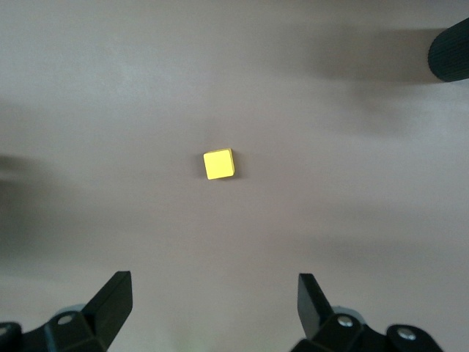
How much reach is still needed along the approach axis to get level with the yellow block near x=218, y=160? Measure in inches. 14.7in.
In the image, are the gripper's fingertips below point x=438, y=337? No.
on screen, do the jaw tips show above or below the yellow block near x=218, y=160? Below.
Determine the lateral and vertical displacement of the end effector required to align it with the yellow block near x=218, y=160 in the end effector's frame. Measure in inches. 0.7in to the left and 1.9in up.
